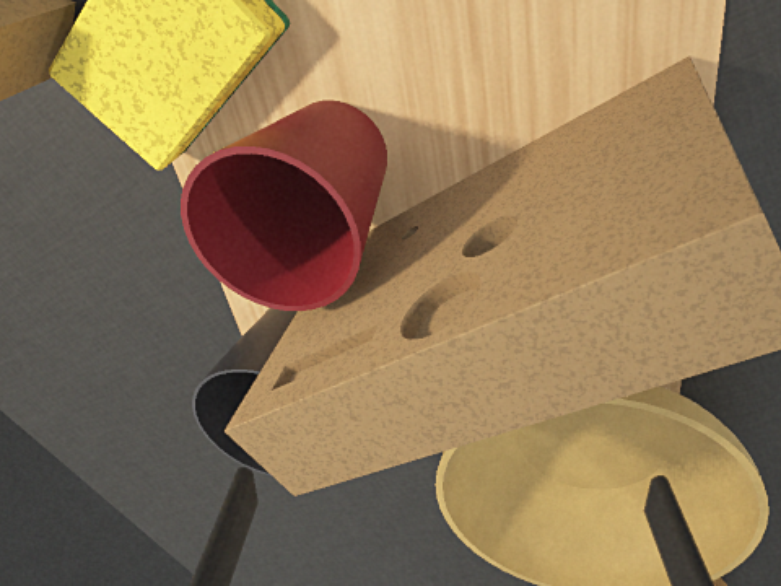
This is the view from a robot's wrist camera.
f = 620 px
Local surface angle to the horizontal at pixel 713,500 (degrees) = 48
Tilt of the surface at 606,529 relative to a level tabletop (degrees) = 42
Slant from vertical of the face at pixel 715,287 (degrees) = 90
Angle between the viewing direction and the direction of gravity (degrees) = 39
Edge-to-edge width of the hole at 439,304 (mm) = 36
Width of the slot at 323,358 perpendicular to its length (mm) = 16
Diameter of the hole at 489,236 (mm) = 27
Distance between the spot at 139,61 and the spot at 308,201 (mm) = 105
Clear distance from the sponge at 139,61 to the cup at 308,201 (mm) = 26
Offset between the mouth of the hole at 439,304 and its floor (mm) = 9
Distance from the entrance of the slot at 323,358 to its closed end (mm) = 6
